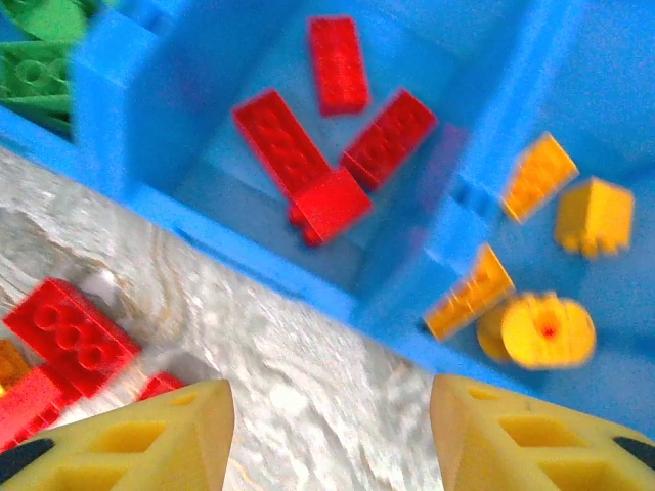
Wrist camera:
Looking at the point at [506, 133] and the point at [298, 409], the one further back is the point at [298, 409].
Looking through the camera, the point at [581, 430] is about 2.6 in away.
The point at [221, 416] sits 3.4 in from the camera.
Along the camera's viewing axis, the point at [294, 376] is 9.8 in out.
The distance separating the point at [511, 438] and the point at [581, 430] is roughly 0.5 in.
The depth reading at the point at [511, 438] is 2.5 in.
